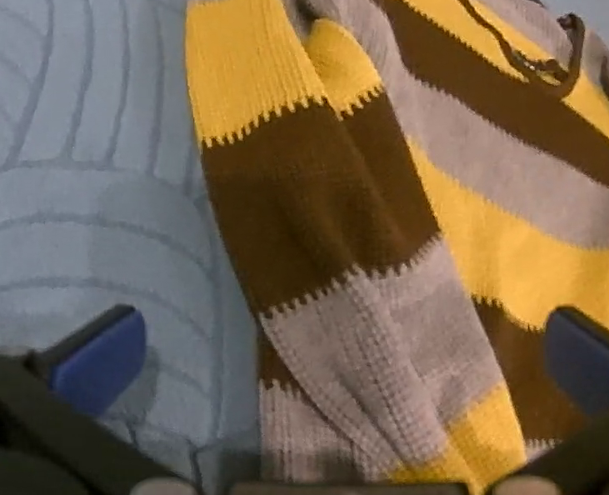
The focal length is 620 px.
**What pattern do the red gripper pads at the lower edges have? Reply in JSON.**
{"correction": "The gripper pads are blue, not red, and they look plain with no visible pattern."}

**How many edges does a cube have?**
Twelve edges

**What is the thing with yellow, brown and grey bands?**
A knitted sweater

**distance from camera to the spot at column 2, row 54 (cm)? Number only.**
19.6

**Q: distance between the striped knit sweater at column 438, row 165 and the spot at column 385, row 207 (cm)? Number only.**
9.6

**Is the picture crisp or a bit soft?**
The picture is a bit soft and grainy, though the main shapes and colours are still clear.

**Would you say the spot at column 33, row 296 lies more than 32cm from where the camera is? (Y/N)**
N

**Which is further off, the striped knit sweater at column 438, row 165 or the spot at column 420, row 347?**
striped knit sweater at column 438, row 165

